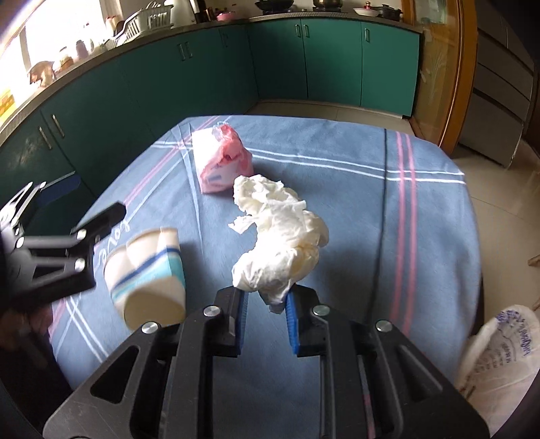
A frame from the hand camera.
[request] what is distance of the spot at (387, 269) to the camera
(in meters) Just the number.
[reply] 0.147
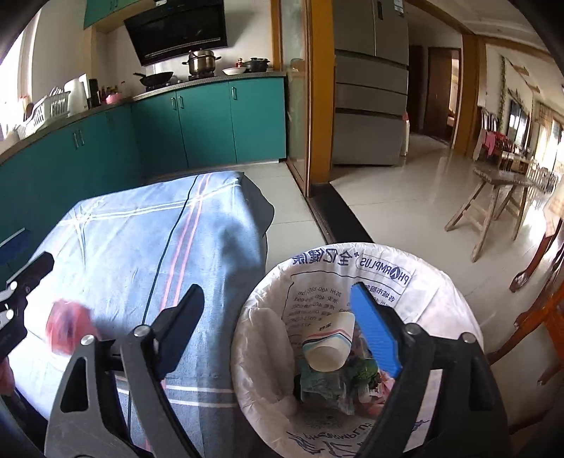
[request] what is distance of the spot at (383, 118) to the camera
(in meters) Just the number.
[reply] 1.479
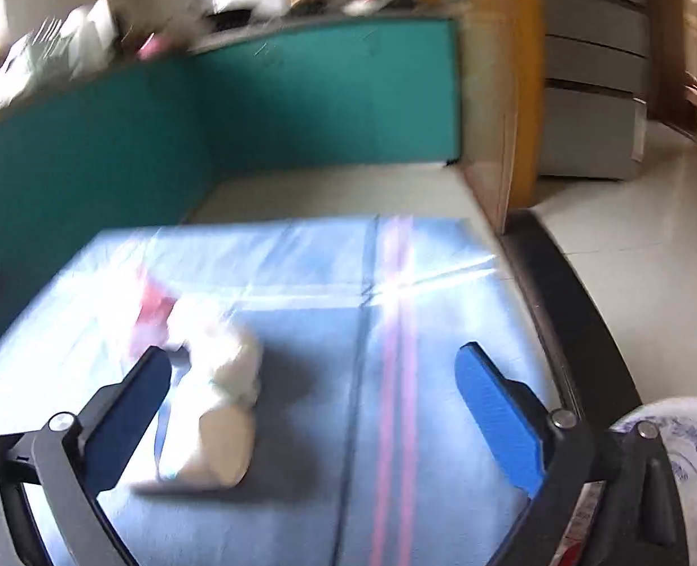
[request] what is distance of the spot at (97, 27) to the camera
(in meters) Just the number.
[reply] 0.715
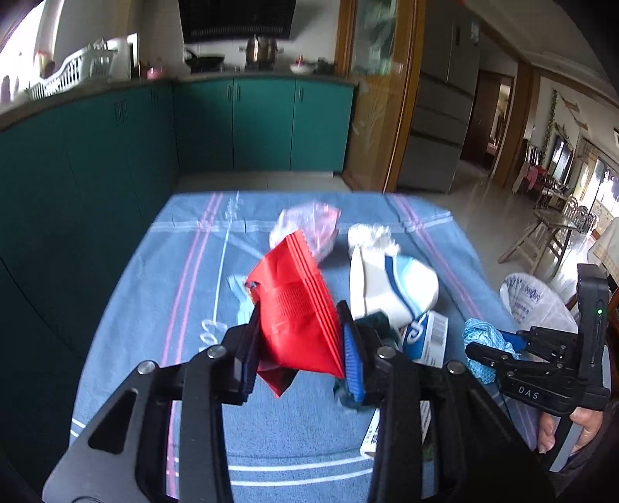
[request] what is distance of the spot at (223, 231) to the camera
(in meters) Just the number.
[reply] 0.328
